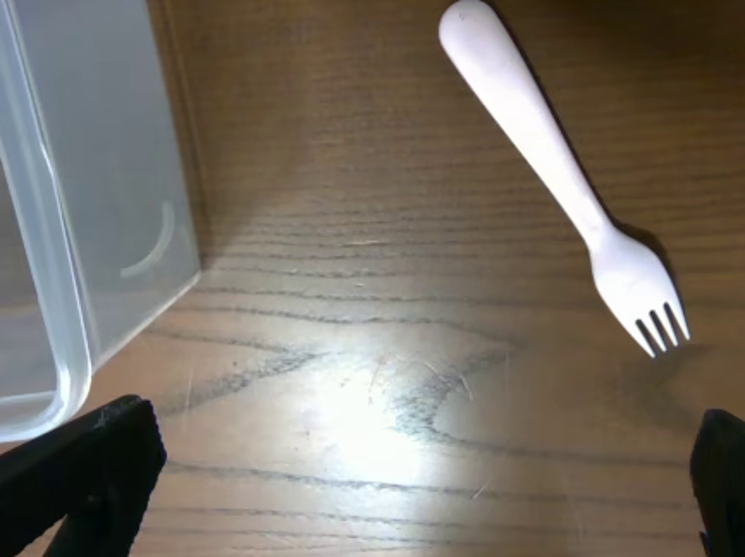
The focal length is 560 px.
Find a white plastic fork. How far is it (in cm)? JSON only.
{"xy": [635, 284], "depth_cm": 21.6}
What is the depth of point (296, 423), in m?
0.249
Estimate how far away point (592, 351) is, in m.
0.232
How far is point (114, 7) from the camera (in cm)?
20.8
